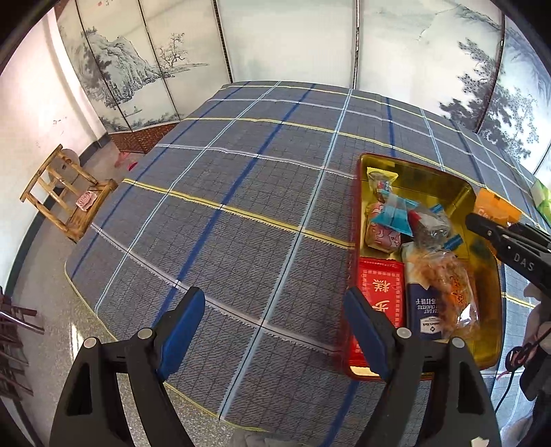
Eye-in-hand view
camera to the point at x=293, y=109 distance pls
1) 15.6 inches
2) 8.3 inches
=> 1
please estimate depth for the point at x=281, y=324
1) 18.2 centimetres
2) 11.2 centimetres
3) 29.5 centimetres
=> 1
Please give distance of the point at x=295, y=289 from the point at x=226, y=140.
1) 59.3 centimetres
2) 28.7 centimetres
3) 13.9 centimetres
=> 2
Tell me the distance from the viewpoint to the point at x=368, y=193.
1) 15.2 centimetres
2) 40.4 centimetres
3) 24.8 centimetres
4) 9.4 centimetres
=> 3
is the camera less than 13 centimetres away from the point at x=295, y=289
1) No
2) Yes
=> 1
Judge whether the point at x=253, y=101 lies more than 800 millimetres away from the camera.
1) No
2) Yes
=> 1
